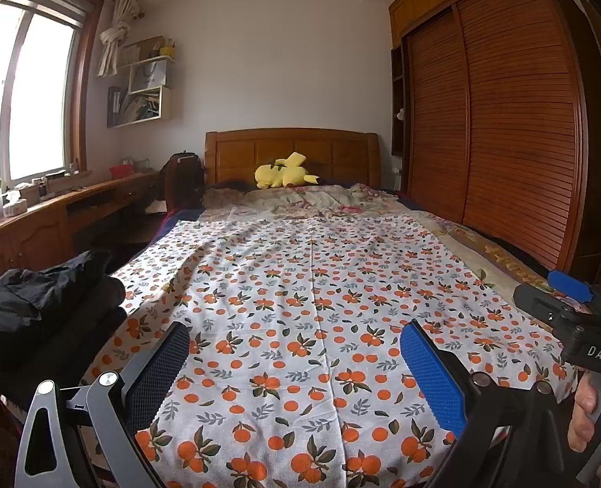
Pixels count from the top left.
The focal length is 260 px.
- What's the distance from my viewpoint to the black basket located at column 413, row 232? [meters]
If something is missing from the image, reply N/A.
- N/A
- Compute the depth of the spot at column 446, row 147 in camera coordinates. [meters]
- about 1.309 m
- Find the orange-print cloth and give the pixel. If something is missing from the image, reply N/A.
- column 313, row 305
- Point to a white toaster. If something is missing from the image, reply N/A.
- N/A
